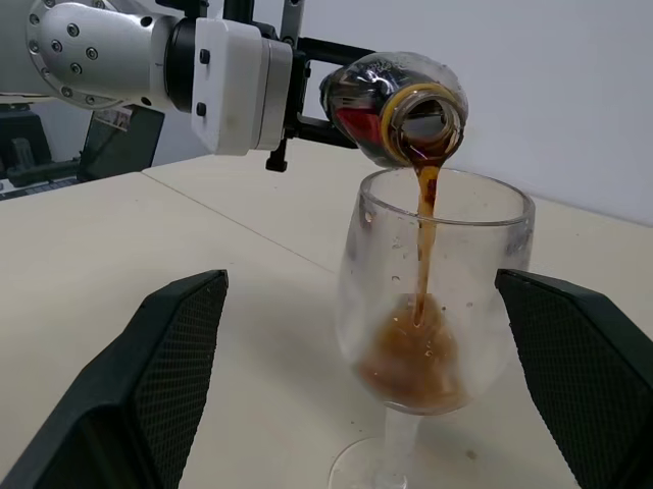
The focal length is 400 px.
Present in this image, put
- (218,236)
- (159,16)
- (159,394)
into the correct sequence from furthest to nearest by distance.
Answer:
(218,236) → (159,16) → (159,394)

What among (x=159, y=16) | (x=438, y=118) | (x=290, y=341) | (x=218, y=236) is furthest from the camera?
(x=218, y=236)

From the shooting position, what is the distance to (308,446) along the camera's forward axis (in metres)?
0.247

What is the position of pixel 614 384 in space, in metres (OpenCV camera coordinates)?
(0.046, 0.022, 0.062)

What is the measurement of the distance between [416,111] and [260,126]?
0.225 ft

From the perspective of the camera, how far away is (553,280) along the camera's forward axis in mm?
86

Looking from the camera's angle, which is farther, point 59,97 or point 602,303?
point 59,97

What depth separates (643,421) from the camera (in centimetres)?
5.8

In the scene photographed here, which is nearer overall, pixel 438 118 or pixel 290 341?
pixel 438 118

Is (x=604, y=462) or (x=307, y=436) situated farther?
(x=307, y=436)

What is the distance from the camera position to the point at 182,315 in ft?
0.239

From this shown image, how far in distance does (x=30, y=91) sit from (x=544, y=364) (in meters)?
0.263

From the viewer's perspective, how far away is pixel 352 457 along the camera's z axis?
0.240 meters

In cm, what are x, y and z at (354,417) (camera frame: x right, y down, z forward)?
(2.3, 11.6, 26.6)

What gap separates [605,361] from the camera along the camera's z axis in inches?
2.53

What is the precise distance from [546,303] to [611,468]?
0.029 meters

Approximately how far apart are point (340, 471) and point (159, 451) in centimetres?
20.0

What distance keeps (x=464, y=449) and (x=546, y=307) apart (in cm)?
19.9

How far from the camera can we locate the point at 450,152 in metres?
0.144

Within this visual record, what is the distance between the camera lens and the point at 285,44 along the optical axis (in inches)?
6.49

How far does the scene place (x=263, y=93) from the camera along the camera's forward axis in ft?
0.542

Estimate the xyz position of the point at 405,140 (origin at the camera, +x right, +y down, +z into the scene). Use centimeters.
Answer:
(3.0, -3.6, 14.3)

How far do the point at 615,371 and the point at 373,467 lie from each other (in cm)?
20.6
